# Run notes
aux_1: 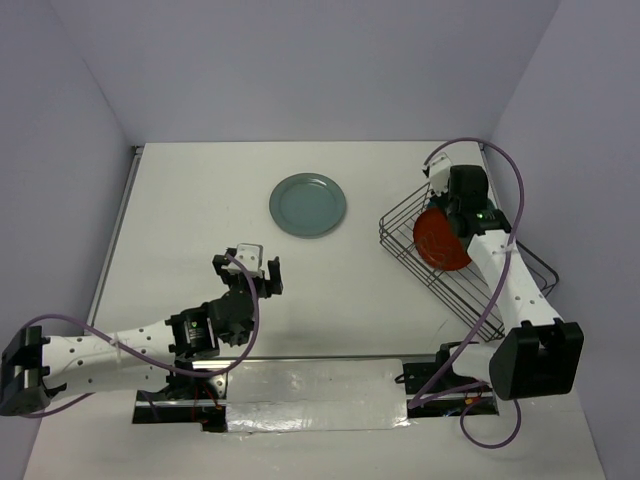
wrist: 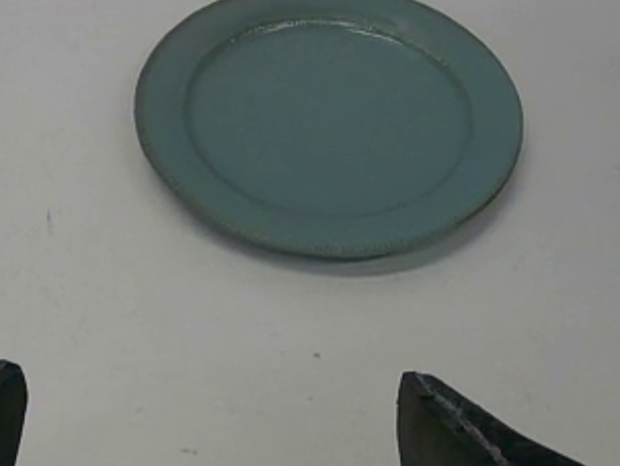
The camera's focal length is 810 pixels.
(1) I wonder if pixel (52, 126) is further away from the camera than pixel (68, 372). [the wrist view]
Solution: yes
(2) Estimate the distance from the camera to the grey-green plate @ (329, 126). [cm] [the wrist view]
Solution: around 47.1 cm
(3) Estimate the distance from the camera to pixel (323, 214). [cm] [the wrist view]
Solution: around 42.7 cm
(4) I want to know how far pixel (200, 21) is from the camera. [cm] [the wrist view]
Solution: around 50.6 cm
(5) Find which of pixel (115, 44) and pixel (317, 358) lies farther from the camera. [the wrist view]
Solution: pixel (115, 44)
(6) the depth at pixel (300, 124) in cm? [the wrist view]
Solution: around 46.9 cm
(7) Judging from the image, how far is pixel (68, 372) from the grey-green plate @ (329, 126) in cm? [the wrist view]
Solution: around 20.5 cm
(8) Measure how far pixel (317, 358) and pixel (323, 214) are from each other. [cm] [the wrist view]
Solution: around 8.2 cm
